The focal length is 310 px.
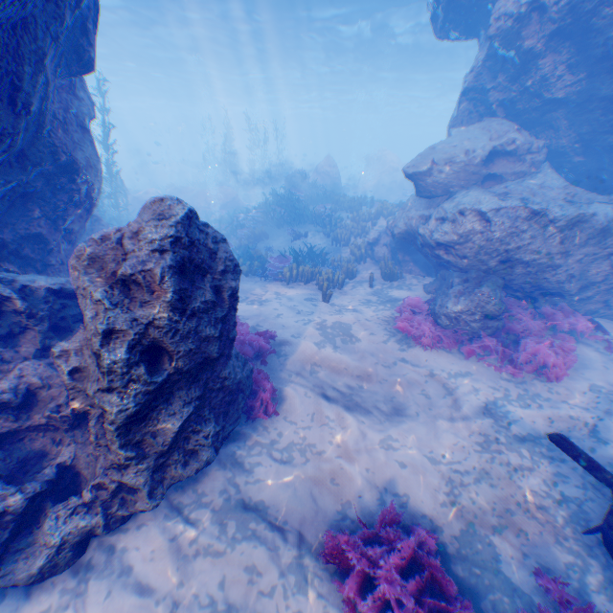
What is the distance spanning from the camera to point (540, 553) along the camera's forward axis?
4316 millimetres

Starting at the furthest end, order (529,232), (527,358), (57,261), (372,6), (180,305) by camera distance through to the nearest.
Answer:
(372,6), (529,232), (527,358), (57,261), (180,305)

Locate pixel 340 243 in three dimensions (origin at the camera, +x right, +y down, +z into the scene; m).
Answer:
(1.62, -2.99, 14.62)

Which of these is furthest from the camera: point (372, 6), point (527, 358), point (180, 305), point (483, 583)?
point (372, 6)

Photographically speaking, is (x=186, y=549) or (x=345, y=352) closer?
(x=186, y=549)

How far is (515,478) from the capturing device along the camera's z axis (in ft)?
17.3

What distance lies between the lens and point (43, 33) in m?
3.88

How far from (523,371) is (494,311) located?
5.16 ft

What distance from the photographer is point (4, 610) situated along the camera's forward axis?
11.3 feet

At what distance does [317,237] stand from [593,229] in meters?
10.5

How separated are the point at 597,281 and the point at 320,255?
363 inches

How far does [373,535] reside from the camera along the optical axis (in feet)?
14.1

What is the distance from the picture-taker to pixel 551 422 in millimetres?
6328

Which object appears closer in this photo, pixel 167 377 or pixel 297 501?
pixel 167 377

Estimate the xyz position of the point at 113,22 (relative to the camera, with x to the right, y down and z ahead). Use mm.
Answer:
(-14030, -20645, 22281)

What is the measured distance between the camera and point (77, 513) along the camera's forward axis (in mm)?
3734

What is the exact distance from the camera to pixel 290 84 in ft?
125

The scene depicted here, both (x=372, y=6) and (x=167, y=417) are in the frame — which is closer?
(x=167, y=417)

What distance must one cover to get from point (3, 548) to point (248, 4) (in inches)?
1036

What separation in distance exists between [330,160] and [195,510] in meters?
26.7

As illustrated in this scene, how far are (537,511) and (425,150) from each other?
10031 mm

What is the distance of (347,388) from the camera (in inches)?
269

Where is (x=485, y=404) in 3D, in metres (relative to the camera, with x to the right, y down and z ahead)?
(3.90, 2.14, 6.69)
